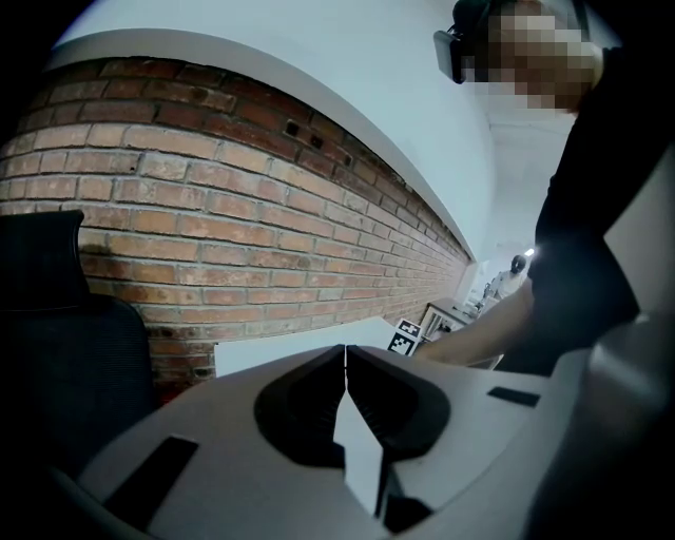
Need depth of the surface at 338,307 from the camera.
1: 101 centimetres
2: 67 centimetres
Answer:
2: 67 centimetres
Not the pixel distance, the real one: how far is the surface at 369,166 from the surface at 268,227?
1: 20 centimetres
2: 41 centimetres
Answer:
2: 41 centimetres
the depth at the surface at 480,207?
1: 131 centimetres
2: 257 centimetres
Answer:
1: 131 centimetres
Give the depth of the surface at 268,227 relative to the camera.
1: 13 centimetres
2: 23 centimetres
3: 8 centimetres
4: 39 centimetres
Answer:
4: 39 centimetres
Distance from camera to the surface at 409,155: does it exceed 21 centimetres?
1: No
2: Yes
Answer:
2: Yes
